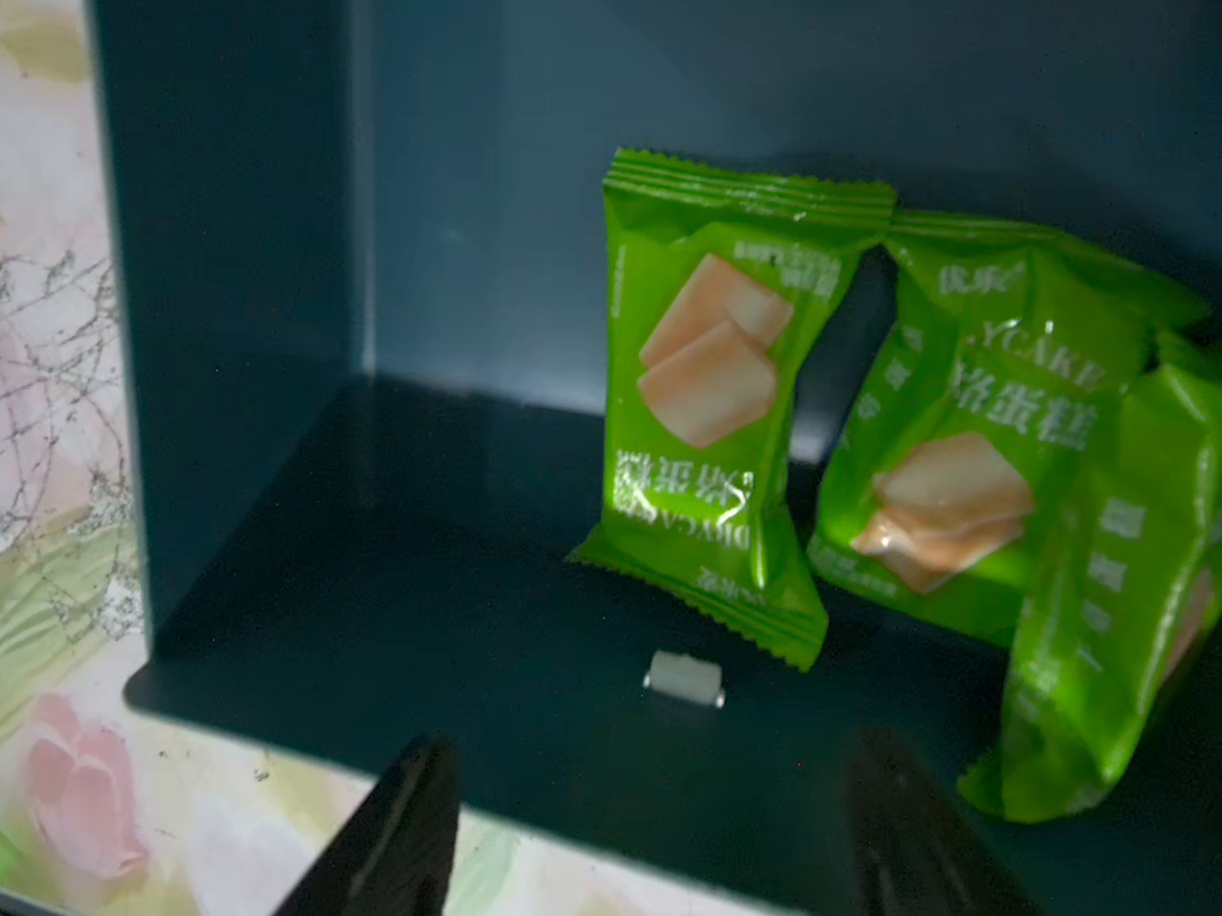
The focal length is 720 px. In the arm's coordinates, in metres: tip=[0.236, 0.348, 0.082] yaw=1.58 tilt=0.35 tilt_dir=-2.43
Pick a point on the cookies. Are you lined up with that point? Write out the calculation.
Cookies: pixel (709, 404)
Spot straight below the gripper: (702, 596)
Error right in the picture ≈ 0.000 m
Error up in the picture ≈ 0.037 m
Picture right, in the arm's axes = (cos(yaw), sin(yaw)) = (cos(1.58), sin(1.58)) = (-0.009, 1.000)
Picture up, in the arm's axes = (-sin(yaw), cos(yaw)) = (-1.000, -0.009)
Move = error right * picture right + error up * picture up = 0.000 * (-0.009, 1.000) + 0.037 * (-1.000, -0.009) = (-0.037, 0.000) m
New position = tip + move = (0.236, 0.348) + (-0.037, 0.000) = (0.199, 0.348) m
Distance to move = sqrt((-0.037)^2 + 0.000^2) = 0.037 m
Lined up (within 0.02 m)? 0.037 >= 0.02, so no
